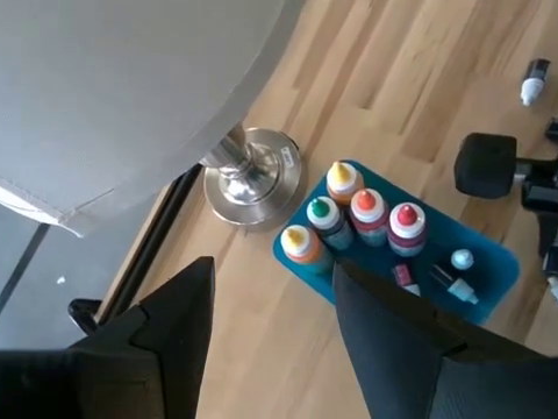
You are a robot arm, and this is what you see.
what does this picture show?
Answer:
A wrist-camera view of dark gripper fingers over a wooden table with a blue tray of small colored bottles next to a metal-based lamp.
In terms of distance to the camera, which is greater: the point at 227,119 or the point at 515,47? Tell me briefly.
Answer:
The point at 515,47 is more distant.
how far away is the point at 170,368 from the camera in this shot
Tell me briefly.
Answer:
Roughly 6.0cm.
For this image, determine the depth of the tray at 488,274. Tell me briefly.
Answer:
I'd estimate 34.5cm.
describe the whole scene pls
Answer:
Looking down at a wooden tabletop with a blue tray holding several small bottles with colored caps, plus a few smaller bottles or vials. A lamp with a round metal base and a large grey shade takes up the upper left. Dark gripper fingers come in from the bottom edge, and a black mechanical-looking object sits at the right.
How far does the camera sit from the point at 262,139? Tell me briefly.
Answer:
That's 46.6cm.
